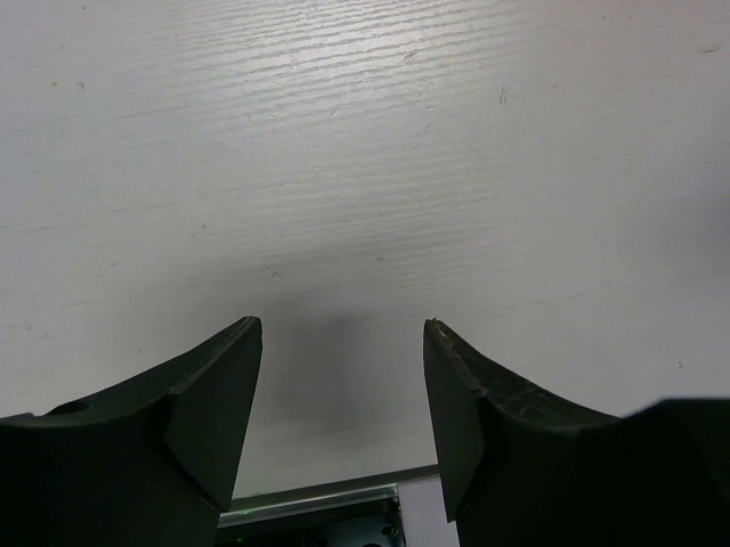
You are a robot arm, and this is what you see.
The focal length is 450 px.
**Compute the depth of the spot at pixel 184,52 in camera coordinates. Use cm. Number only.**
20.2

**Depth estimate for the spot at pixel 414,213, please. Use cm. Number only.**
22.8

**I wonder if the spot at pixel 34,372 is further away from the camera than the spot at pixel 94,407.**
yes

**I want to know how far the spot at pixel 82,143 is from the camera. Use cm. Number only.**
20.9

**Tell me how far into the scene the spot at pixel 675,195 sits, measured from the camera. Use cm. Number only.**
23.3

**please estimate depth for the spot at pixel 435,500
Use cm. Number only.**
27.4

